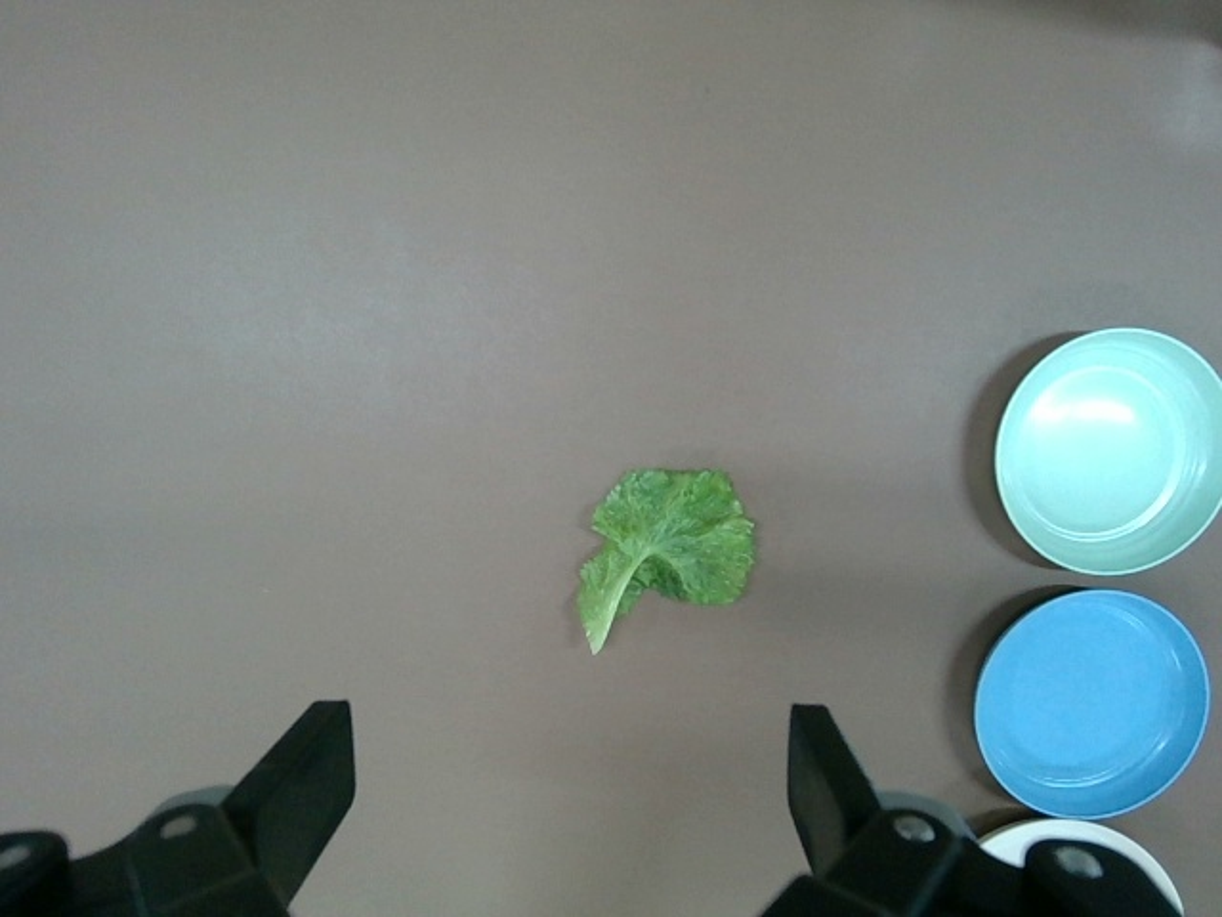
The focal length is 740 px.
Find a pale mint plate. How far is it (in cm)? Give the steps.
Position in the image: (1110, 438)
Edges: (1108, 329), (1108, 574)
Span in pixels = 574 − 329 = 245 px
Real span ≈ 19.9 cm
Distance from the camera = focal length × real span ÷ span in pixels = 740 × 19.9 ÷ 245 = 60.1 cm
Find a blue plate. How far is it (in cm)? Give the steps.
Position in the image: (1093, 692)
Edges: (1092, 591), (1092, 818)
Span in pixels = 818 − 591 = 227 px
Real span ≈ 19.6 cm
Distance from the camera = focal length × real span ÷ span in pixels = 740 × 19.6 ÷ 227 = 63.9 cm
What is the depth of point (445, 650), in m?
0.612
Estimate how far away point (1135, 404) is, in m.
0.599
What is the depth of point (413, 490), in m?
0.597
